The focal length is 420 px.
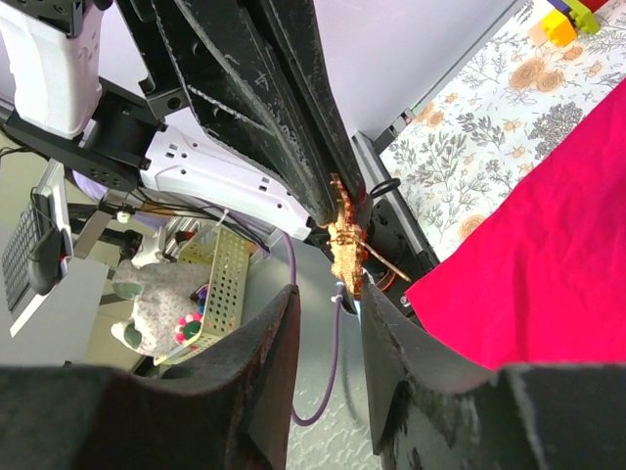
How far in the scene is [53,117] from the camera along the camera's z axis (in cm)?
39.2

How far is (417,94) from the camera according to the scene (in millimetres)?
770

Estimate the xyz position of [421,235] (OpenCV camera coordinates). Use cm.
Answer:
(14.5, 0.1, 55.9)

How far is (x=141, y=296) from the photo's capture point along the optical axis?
84.4cm

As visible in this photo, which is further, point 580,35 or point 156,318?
point 156,318

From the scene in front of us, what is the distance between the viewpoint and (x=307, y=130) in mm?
148

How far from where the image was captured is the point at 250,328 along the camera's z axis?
10.2cm

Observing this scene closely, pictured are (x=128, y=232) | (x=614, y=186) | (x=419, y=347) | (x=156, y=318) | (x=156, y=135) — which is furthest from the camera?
(x=128, y=232)

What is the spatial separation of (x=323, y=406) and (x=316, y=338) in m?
0.106

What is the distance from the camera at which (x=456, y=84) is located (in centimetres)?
63.1

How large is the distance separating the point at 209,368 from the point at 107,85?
45.2 cm

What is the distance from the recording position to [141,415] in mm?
37

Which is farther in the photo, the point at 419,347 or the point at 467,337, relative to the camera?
the point at 467,337

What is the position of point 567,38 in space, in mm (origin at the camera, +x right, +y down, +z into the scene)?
(307, -236, 493)

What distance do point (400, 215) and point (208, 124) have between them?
17.36 inches

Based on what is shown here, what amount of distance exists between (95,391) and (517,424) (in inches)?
1.27

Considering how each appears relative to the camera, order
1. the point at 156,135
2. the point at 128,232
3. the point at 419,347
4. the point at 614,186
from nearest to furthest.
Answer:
the point at 419,347 < the point at 614,186 < the point at 156,135 < the point at 128,232

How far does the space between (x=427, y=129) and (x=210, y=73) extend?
526 millimetres

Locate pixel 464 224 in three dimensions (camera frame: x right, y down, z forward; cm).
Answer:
(18.5, -1.2, 50.9)

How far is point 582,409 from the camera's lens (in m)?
0.030

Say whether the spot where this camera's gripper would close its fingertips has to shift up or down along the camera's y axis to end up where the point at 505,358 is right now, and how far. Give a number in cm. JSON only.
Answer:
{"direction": "down", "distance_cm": 9.7}

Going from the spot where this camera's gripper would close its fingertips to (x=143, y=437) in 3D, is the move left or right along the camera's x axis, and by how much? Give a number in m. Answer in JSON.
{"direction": "left", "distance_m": 0.021}

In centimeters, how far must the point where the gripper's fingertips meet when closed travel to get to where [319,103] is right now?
6.6

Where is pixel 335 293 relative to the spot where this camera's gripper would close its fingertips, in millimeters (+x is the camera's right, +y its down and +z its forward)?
(30, 68, 493)

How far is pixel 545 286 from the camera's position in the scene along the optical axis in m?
0.393

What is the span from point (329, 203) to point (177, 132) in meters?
0.362

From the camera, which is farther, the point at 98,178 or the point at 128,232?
the point at 128,232
